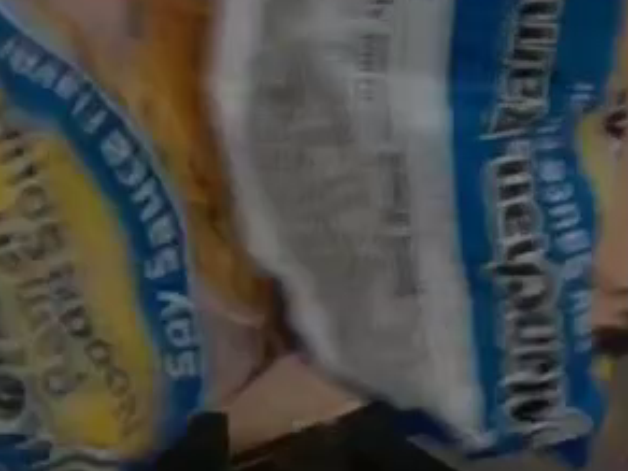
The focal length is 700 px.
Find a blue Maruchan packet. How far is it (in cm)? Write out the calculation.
Pixel: (463, 237)
Endpoints: (236, 180), (607, 201)
Apparent size = sqrt((607 - 236)^2 + (201 - 180)^2) = 372 px
True size: about 7.4 cm
Depth = focal length * true size / apparent size = 700 * 7.4 / 372 = 13.9 cm
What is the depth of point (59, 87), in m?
0.134
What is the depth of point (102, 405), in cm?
15.0
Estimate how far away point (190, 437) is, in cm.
9.2
